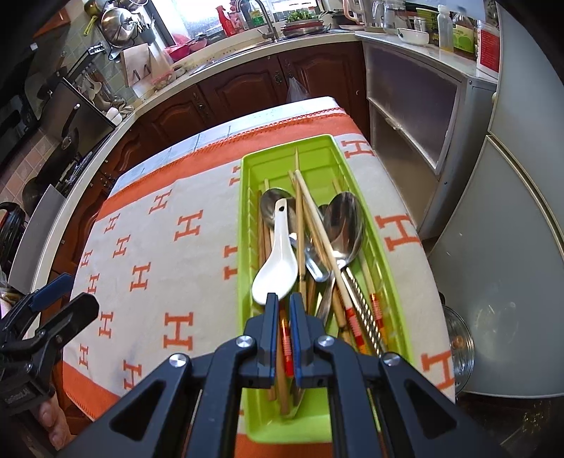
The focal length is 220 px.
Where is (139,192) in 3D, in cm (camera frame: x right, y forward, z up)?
(-32.4, 40.2, 11.5)

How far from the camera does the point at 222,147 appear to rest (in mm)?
378

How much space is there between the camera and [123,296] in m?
0.260

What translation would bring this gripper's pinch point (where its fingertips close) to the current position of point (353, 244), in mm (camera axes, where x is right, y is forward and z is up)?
(57, 42, 35)

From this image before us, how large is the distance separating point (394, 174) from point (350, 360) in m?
0.975

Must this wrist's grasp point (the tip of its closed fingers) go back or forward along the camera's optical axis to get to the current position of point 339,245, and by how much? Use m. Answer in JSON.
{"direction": "forward", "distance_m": 0.047}

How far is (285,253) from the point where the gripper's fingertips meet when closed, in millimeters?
75

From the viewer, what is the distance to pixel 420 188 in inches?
25.20

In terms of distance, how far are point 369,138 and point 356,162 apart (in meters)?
0.951

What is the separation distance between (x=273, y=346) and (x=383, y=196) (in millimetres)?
216

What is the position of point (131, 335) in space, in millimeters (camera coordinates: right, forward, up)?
(-207, 221, -127)

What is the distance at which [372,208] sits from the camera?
0.741 feet

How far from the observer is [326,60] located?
665mm

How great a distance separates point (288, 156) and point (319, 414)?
284 mm

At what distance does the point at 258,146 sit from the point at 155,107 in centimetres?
83.2

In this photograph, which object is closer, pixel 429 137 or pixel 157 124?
pixel 429 137

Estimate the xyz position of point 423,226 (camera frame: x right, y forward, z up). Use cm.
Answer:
(51.5, 66.7, 6.2)

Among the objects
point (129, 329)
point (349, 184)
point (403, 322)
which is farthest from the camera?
point (129, 329)

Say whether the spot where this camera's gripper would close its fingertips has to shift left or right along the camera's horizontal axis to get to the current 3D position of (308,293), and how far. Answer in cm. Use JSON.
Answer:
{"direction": "right", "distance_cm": 2.0}

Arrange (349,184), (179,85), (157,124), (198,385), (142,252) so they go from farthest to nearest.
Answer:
(157,124)
(179,85)
(142,252)
(349,184)
(198,385)

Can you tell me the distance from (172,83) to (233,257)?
118.9cm

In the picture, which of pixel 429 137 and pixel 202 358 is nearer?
pixel 202 358

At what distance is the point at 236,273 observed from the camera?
22.9cm

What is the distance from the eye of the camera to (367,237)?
178 mm

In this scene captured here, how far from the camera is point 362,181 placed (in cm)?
24.9

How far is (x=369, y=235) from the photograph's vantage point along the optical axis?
0.171 m

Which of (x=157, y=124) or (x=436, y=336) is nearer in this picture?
(x=436, y=336)
